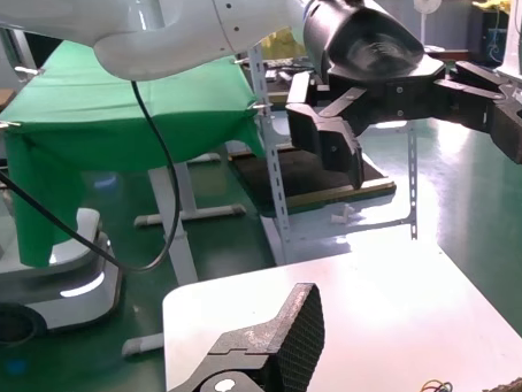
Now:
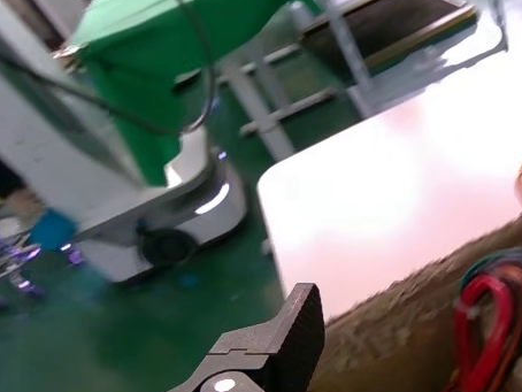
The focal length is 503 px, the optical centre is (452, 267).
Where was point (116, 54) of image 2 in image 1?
[46, 138]
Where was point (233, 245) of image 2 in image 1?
[87, 338]
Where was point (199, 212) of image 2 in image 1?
[64, 295]
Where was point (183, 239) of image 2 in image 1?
[29, 319]
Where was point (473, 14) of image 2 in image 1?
[392, 186]
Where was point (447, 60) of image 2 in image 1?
[361, 218]
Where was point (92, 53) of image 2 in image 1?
[21, 132]
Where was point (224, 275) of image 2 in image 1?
[65, 368]
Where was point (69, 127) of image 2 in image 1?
out of view
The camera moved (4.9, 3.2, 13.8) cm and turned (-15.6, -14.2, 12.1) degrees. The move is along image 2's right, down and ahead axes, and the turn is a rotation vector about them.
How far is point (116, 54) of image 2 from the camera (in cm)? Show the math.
In image 1: (46, 138)
Lens distortion: too large to triangulate
Estimated depth: about 121.9 cm
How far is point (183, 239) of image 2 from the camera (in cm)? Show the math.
In image 1: (29, 319)
Lens distortion: too large to triangulate
Estimated depth: about 194.6 cm
